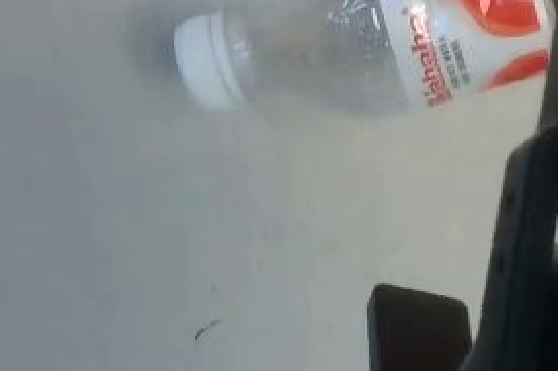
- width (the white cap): 1.8 cm
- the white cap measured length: 3.2 cm
